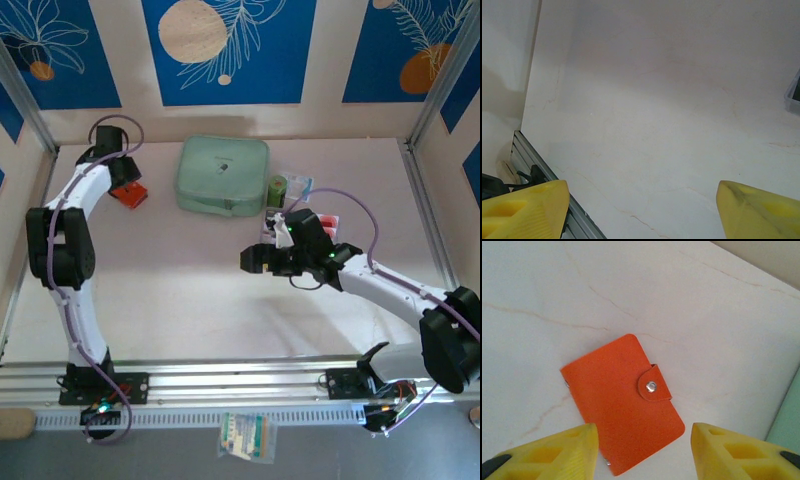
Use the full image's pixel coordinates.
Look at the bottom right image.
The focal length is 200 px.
Give me the depth of the card holder @ (624, 422). I need it in centimetres. Tell me briefly.
Around 16.4 cm.
For point (666, 282) and point (655, 376), whose distance to the camera is larger? Tell me briefly.
My answer is point (666, 282).
how far is the card holder @ (624, 422) from point (722, 320) in real life
I need it in centimetres. Tell me briefly.
Looks like 15.0 cm.
distance point (566, 402) and point (657, 465)
I need it in centimetres. Tell me briefly.
It comes to 10.1 cm.
the depth at point (744, 314), in centimetres? Tell me briefly.
About 21.9 cm from the camera.
How far away from the viewer does point (531, 405) sit, in centimetres? Tell me briefly.
Close to 16.9 cm.
Along the optical axis, what's the offset from point (657, 465) to point (722, 320), in centimetres? Tell me briefly.
It's 3.5 cm farther away.
Depth reading at point (566, 402), in centimetres? Tell me briefly.
17.4 cm from the camera.
